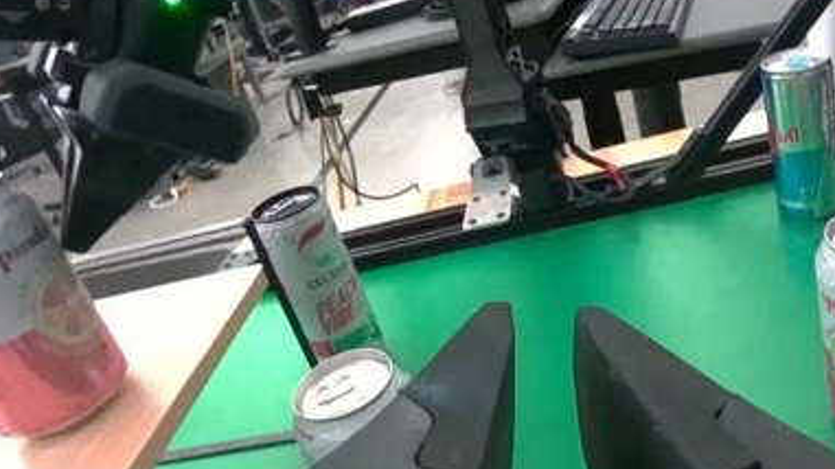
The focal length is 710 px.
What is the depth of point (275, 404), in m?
0.58
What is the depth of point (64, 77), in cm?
32.8
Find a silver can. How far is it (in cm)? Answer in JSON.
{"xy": [349, 389], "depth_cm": 36.0}
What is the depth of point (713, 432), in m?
0.07
